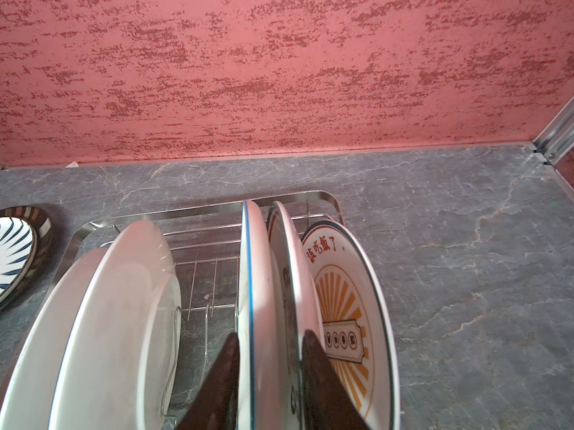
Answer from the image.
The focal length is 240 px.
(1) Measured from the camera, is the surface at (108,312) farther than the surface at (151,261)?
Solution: no
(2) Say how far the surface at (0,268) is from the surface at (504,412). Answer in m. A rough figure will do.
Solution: 0.67
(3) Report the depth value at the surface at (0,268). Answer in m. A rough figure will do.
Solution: 0.34
